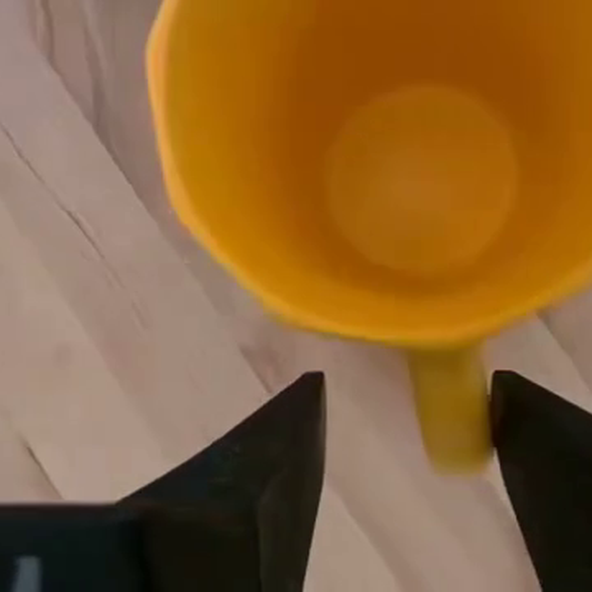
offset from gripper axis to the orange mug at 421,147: right: 0.008 m and up: 0.041 m
